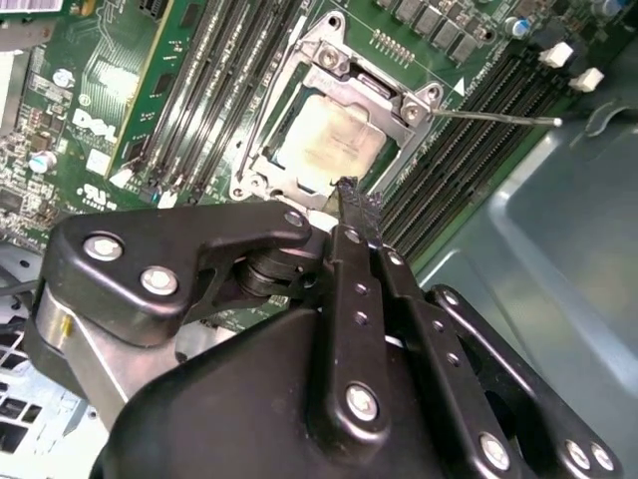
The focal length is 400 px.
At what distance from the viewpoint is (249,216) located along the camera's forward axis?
0.344 ft

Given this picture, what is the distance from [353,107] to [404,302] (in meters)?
0.112

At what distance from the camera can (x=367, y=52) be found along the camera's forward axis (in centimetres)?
17.6

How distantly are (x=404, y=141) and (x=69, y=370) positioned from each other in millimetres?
164

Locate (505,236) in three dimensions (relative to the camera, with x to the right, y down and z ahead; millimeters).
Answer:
(95, -1, 198)

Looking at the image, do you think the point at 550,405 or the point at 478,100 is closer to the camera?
the point at 550,405

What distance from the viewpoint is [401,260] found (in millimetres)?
129

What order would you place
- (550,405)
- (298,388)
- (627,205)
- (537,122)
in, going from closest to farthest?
1. (298,388)
2. (550,405)
3. (537,122)
4. (627,205)

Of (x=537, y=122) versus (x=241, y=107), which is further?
(x=241, y=107)

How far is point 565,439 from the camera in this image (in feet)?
0.265

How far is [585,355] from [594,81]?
0.116 metres

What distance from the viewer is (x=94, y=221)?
7.5 centimetres

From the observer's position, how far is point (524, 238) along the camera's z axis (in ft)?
0.615

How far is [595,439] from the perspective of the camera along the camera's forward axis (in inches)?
3.39

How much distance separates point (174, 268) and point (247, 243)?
25 millimetres

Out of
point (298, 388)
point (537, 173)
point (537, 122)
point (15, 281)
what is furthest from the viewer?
point (15, 281)

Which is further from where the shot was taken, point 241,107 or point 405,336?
point 241,107

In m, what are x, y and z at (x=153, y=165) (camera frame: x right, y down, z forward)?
(-0.081, -0.036, 0.195)

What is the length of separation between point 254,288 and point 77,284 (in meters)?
0.048

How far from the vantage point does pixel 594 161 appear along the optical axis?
0.172m

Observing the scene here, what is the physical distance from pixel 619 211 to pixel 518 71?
0.076 metres

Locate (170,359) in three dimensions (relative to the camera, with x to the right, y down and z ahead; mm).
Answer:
(-26, 22, 71)

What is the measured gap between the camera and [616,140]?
0.167 meters
